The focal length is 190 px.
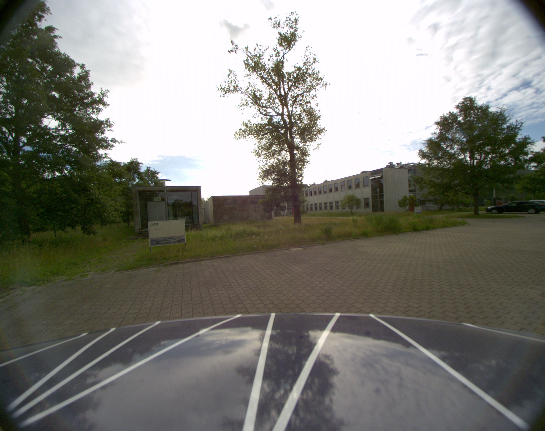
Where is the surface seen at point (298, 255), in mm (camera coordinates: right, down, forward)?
(872, 1348, 6845)

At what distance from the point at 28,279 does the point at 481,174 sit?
32.2 m

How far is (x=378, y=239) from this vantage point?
925 centimetres

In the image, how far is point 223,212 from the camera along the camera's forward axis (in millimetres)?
25943

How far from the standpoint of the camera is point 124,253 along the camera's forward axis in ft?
31.0

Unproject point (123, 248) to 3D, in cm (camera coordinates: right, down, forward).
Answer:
(-868, 178, 1109)

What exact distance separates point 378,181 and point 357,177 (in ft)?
12.2

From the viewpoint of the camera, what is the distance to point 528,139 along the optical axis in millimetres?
16581

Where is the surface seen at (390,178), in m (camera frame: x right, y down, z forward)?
(19.42, -6.50, 31.91)

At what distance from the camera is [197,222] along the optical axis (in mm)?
21836

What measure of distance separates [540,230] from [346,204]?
23625 mm

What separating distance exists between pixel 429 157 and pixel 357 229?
15.1m

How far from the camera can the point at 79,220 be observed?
10.9 metres

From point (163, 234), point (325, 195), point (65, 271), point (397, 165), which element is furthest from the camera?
point (325, 195)

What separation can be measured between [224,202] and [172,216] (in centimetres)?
710

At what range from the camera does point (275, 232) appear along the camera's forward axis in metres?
11.8

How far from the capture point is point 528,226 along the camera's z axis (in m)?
11.7

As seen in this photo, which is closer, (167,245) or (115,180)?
(167,245)

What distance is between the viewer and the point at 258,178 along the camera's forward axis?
694 inches

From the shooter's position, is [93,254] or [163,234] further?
[93,254]

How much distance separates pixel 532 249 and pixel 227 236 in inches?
472

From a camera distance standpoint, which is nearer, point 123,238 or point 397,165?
point 123,238

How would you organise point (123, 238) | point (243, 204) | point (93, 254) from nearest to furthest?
point (93, 254) < point (123, 238) < point (243, 204)
